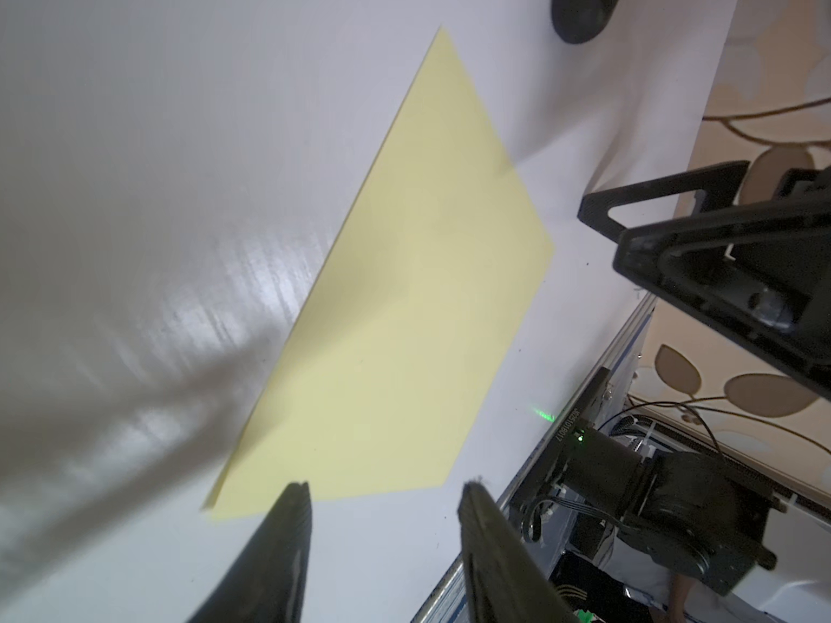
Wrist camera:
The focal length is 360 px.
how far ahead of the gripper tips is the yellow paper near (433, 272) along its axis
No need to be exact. 6 cm
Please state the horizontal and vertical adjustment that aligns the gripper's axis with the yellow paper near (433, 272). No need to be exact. 2 cm to the right, 3 cm up
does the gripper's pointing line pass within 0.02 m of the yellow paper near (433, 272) nope
